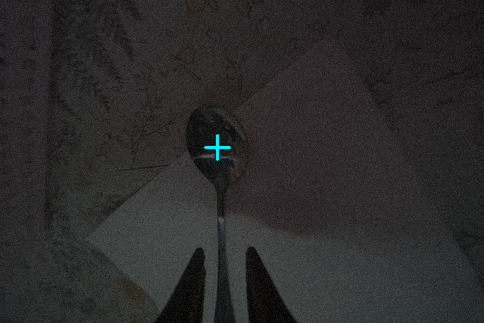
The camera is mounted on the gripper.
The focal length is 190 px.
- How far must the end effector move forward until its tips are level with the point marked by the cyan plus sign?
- 22 mm
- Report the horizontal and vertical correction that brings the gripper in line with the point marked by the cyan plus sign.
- Left: 3 mm and up: 49 mm
